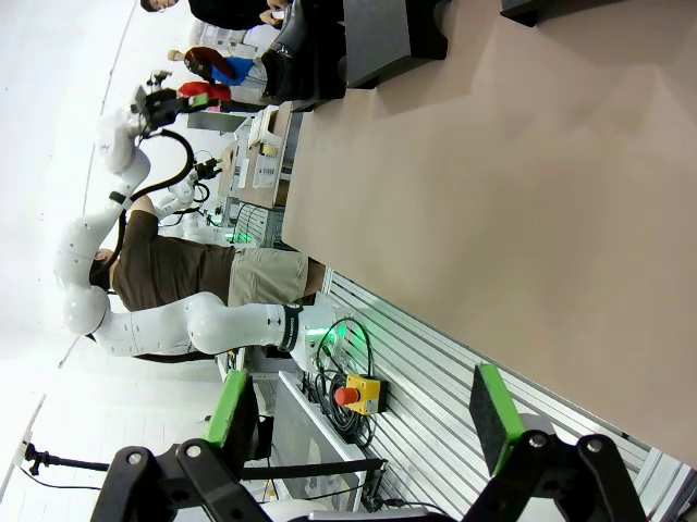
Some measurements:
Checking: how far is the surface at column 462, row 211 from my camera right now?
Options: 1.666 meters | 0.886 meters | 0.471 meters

0.471 meters

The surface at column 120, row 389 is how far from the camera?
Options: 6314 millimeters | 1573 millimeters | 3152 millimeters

3152 millimeters

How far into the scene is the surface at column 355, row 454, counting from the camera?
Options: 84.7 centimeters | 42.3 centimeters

84.7 centimeters

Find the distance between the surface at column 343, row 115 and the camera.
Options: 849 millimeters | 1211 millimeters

849 millimeters

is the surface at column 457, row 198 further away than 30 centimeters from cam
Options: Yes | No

Yes

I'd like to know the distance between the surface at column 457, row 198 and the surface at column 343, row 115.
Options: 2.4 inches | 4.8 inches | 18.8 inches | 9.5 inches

18.8 inches

